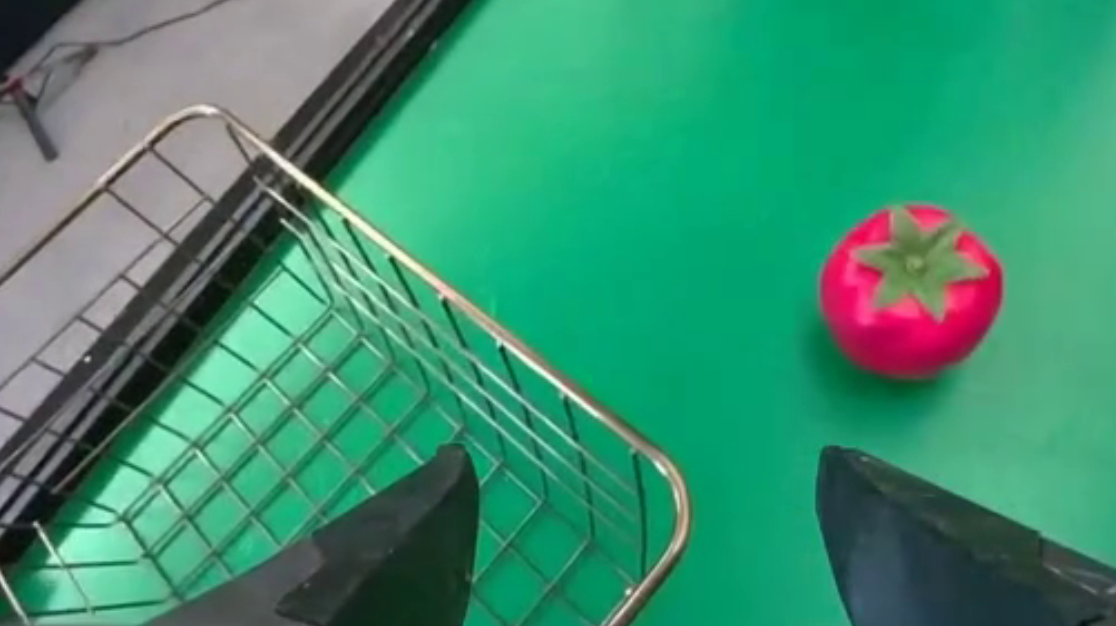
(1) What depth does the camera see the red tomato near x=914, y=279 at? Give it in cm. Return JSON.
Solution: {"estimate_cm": 27.9}
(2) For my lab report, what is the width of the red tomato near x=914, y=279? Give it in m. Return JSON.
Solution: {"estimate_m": 0.067}
